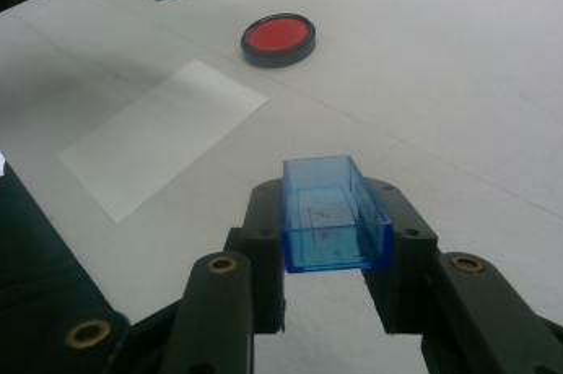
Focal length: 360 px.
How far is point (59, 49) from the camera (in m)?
0.392
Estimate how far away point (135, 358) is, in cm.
6.0
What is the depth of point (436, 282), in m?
0.070
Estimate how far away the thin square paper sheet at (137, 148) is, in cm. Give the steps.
True size ≈ 14.5 cm
Endpoints: (87, 189), (225, 78)
Size in pixels = √((225 - 87)² + (189 - 78)²) = 177 px
Depth = focal length · true size / size in pixels = 360 · 14.5 / 177 = 29.5 cm
